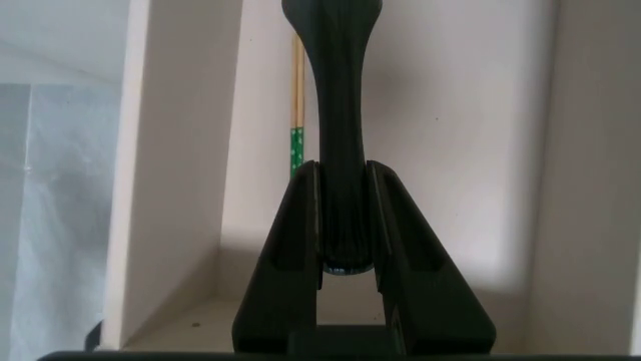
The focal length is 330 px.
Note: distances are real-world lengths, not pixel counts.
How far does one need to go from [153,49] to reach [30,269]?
1100 mm

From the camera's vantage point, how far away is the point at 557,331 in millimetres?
261

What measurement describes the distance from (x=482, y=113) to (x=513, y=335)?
23.4cm

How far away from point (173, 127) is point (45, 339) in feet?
3.58

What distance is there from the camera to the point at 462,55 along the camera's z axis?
1.087 ft

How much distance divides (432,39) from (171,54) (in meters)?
0.25

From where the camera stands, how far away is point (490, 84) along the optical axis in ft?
1.08

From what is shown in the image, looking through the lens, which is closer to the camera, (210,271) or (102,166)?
(210,271)

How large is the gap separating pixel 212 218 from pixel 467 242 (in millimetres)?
282

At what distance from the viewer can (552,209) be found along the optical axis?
0.29 meters

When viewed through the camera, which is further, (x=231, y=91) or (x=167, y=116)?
(x=231, y=91)

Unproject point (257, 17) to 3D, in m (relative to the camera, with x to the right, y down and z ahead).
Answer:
(-0.069, -0.184, 0.373)

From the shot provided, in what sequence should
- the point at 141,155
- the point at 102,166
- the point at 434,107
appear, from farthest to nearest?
the point at 102,166 > the point at 434,107 > the point at 141,155

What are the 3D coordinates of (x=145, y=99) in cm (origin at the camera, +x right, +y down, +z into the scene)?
(-13.7, -6.2, 25.6)

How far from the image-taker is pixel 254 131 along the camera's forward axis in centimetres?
38.5

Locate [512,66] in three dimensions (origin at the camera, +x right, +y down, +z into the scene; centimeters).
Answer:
(19.5, -11.1, 32.4)

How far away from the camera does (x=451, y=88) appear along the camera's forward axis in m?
0.34

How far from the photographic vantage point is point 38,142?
0.99 m

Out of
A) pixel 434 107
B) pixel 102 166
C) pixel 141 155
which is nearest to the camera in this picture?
pixel 141 155

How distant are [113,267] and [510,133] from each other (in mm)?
384

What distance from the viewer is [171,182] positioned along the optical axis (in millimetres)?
296

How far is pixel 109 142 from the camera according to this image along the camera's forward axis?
922mm

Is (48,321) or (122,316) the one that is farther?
(48,321)
